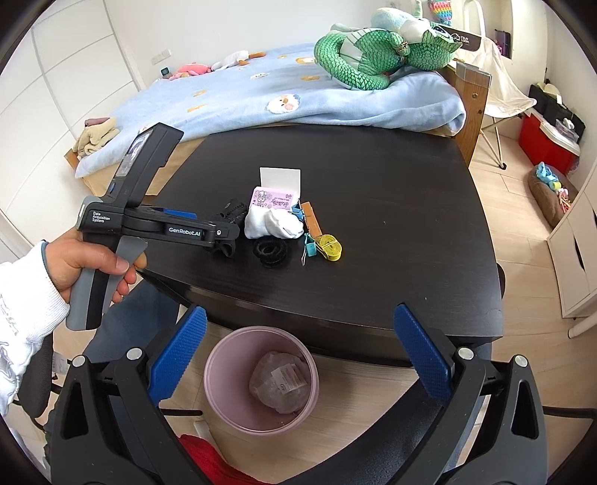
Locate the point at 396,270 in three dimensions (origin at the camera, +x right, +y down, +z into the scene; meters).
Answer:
(0.106, 0.031, 0.232)

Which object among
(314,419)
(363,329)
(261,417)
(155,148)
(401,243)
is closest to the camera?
(155,148)

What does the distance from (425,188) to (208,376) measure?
1.606 ft

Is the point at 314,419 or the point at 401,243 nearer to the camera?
the point at 401,243

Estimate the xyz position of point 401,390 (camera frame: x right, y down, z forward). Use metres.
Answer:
(0.255, 0.368, 0.438)

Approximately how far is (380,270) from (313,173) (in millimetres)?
191

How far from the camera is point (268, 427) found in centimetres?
32.0

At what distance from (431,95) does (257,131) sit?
399 mm

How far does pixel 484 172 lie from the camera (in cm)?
80.1

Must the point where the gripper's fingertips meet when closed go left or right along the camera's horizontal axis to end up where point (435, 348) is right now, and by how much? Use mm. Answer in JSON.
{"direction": "right", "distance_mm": 51}

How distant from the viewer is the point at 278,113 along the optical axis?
1.518 ft

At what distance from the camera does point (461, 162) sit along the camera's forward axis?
0.314m

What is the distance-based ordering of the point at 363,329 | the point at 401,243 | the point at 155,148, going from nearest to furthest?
the point at 155,148 < the point at 363,329 < the point at 401,243

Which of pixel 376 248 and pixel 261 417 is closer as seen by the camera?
pixel 376 248

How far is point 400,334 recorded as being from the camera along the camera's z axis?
0.321ft

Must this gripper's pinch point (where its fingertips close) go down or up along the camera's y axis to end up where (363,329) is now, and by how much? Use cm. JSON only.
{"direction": "down", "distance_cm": 5.1}

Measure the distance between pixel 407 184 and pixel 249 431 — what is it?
46.9cm

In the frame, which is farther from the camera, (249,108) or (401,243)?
(249,108)

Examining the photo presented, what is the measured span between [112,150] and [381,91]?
1.018 metres

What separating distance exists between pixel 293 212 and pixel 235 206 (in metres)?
0.078

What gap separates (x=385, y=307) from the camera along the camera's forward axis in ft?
0.693

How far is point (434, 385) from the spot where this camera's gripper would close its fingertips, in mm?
85

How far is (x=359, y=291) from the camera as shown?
0.227m

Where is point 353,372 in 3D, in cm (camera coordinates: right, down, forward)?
(13.9, 32.5, 49.3)

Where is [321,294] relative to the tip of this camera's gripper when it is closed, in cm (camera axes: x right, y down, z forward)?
(2.3, 1.8, 10.4)

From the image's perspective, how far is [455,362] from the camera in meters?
0.061

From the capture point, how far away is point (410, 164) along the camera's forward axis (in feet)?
1.077
